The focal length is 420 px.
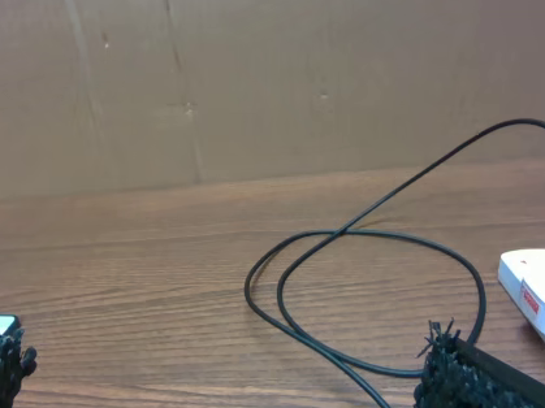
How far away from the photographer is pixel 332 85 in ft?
1.913

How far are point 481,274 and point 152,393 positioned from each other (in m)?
0.298

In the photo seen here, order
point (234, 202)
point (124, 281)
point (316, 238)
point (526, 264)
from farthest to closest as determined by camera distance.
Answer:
point (234, 202), point (316, 238), point (124, 281), point (526, 264)

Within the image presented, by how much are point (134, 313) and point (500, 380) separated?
0.365m

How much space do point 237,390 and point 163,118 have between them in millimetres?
426

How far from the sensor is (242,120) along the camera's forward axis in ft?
1.995

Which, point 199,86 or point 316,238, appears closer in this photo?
point 316,238

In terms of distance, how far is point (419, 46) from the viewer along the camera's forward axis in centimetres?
55.8

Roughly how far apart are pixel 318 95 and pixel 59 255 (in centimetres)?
40.0

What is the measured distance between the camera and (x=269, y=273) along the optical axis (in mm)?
426

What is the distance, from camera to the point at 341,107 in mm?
594

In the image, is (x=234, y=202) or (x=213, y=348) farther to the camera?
(x=234, y=202)

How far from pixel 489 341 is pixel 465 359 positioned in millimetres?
280

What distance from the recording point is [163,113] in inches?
23.98

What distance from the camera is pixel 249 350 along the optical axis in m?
0.338

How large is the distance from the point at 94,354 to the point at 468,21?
0.563 meters

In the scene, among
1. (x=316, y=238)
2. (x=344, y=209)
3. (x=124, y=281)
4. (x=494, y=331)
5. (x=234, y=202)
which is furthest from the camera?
(x=234, y=202)

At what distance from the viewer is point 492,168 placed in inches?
23.02

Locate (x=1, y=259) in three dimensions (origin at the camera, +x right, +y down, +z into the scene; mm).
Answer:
(-348, 71, 507)

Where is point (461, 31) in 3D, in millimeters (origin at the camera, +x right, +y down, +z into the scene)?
(232, -215, 549)

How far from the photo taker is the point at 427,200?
52.8 cm

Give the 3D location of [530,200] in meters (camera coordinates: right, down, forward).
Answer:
(0.285, -0.004, 0.503)

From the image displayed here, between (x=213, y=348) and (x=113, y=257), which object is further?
(x=113, y=257)
